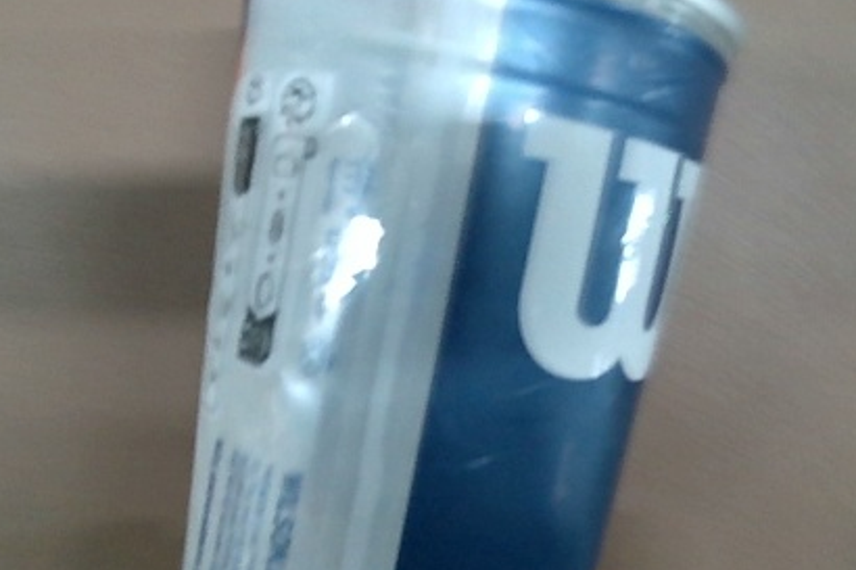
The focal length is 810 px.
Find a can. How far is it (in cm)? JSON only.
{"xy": [472, 107], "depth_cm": 9.0}
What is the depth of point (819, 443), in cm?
17.4
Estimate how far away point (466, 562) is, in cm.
10.0
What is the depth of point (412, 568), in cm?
9.9
